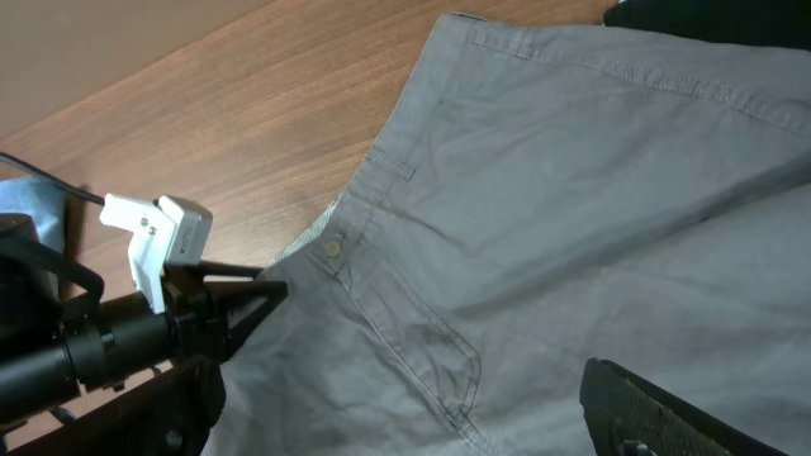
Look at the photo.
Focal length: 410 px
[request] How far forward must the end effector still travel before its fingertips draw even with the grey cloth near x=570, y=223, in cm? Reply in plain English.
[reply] Along the tool axis, the grey cloth near x=570, y=223 sits beyond the tool tip by 20cm.
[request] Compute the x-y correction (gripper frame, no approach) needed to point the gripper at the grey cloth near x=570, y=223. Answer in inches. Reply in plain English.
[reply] To line the gripper up with the grey cloth near x=570, y=223 in its own frame, it should move 5in right and 2in down.
